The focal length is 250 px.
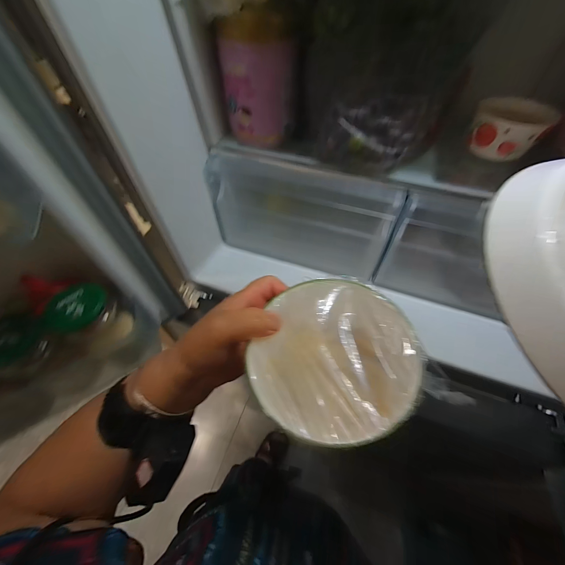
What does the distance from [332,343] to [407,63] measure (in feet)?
1.240

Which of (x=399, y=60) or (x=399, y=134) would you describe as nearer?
(x=399, y=60)

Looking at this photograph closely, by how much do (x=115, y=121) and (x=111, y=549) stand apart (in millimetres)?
430

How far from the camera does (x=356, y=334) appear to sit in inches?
7.10

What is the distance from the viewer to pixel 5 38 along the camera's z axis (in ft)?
0.652

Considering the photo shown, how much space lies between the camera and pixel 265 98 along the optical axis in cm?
41.4

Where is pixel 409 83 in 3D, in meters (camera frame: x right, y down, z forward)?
(0.169, -0.264, 0.336)

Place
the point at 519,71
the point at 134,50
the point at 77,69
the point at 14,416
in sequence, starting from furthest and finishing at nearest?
the point at 519,71 > the point at 14,416 > the point at 134,50 > the point at 77,69

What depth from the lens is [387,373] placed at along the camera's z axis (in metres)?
0.160

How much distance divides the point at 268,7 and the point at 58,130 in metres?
0.323

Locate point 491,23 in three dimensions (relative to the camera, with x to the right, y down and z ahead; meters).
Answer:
(0.285, -0.353, 0.344)

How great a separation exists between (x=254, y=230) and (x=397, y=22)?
0.405 metres

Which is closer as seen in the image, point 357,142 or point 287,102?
point 357,142

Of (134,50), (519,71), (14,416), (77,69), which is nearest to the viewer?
(77,69)

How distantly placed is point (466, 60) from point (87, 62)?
48.1cm

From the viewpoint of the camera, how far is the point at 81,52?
0.867 ft

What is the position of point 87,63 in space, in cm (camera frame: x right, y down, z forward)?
(-20.9, -23.6, 27.2)

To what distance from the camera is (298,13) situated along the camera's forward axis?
0.378 m

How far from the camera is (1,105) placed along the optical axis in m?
0.212

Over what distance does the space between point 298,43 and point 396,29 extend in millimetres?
153

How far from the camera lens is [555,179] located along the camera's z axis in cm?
14.5

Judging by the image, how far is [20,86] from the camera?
21.6cm

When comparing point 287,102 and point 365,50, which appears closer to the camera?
point 365,50
